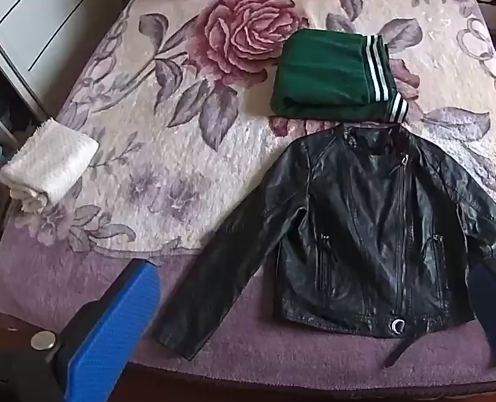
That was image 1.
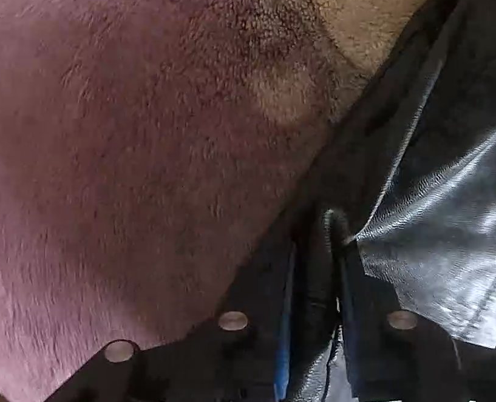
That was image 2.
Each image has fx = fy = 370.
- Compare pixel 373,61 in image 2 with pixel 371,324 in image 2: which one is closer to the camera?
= pixel 371,324 in image 2
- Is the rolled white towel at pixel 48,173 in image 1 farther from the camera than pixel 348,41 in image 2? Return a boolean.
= True
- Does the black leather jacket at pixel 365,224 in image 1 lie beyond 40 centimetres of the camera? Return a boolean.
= True
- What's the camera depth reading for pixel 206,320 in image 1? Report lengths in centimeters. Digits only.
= 72.4
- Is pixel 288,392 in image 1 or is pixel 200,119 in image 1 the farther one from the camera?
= pixel 200,119 in image 1
